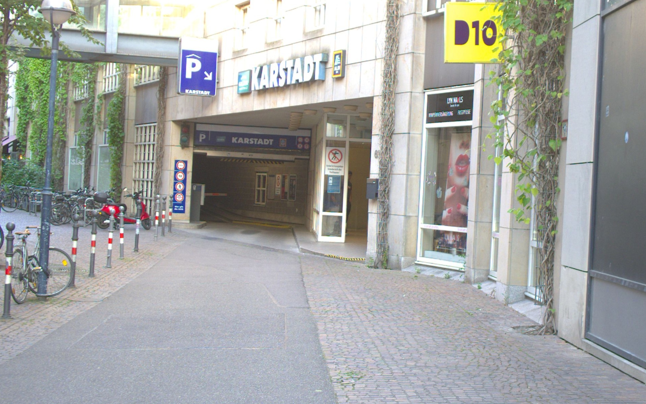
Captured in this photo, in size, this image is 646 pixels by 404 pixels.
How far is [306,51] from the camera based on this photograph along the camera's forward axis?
26.2 metres

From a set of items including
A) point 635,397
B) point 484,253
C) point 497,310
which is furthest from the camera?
point 484,253

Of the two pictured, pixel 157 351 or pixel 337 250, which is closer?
pixel 157 351

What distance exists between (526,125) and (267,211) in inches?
1088

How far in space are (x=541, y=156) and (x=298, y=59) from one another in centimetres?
1478

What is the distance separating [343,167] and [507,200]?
10.3 m

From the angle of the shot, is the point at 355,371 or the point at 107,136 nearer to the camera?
the point at 355,371

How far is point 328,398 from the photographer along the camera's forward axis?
27.2 ft

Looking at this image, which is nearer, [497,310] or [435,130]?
[497,310]

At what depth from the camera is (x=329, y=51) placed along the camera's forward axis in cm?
2500

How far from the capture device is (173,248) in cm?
2604

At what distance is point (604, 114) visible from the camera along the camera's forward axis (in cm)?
1073

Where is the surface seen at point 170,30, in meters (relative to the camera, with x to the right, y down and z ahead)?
(-4.23, -4.72, 32.21)

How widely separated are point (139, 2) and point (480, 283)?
18078mm

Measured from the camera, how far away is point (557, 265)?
12.4 metres

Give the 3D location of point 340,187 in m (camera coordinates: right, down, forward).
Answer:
(0.41, -0.34, 28.04)

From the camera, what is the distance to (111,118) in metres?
44.7

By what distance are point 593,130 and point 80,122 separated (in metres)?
41.1

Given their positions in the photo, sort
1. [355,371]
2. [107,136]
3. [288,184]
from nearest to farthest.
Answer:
1. [355,371]
2. [288,184]
3. [107,136]

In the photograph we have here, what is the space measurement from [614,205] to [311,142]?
84.6ft

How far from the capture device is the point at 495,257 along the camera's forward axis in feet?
60.0

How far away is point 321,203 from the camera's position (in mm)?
33128

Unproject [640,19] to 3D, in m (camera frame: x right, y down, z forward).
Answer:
(2.69, -1.54, 9.85)
